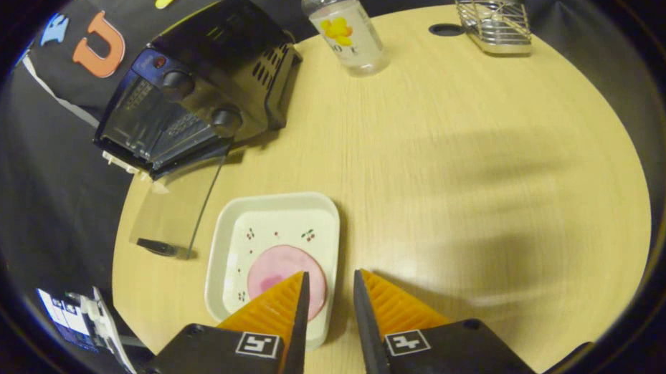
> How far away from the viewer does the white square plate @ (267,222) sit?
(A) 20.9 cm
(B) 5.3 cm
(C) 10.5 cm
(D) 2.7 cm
A
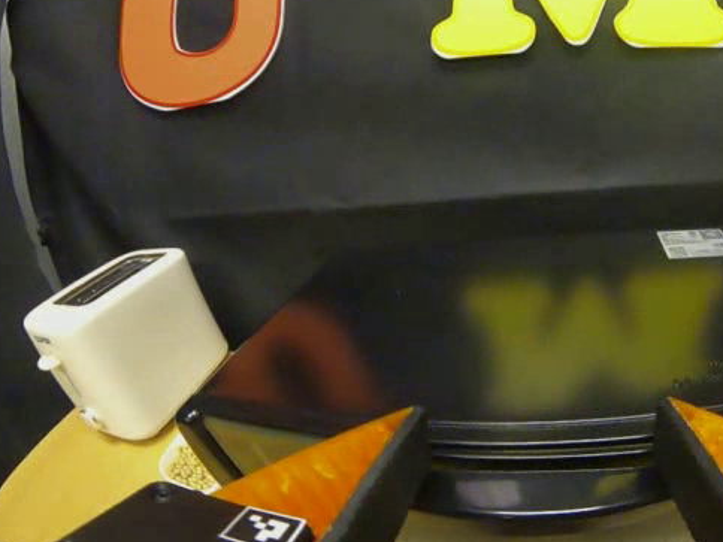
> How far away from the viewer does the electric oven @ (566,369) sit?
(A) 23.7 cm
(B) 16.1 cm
B
